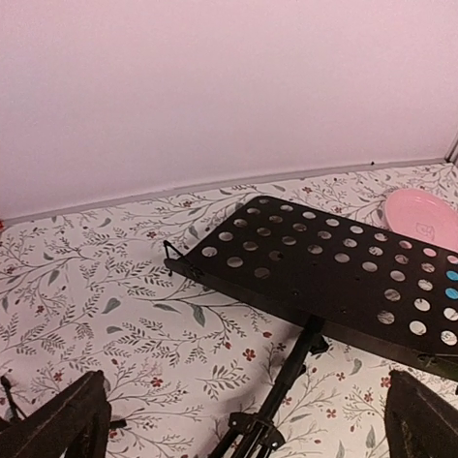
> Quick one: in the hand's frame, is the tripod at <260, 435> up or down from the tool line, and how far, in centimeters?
It's 24 cm down.
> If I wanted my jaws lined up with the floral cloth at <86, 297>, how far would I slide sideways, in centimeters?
24 cm left, more or less.
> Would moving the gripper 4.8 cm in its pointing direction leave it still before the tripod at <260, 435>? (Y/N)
Y
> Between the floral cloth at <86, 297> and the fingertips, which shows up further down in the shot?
In the shot, the fingertips appear further down.
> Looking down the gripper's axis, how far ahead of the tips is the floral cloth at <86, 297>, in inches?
Approximately 12 in.
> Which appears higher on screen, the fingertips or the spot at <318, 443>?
In the photo, the fingertips appear higher than the spot at <318, 443>.
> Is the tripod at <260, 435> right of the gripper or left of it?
Right, I think.
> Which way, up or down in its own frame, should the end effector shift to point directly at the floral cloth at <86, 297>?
Go down.
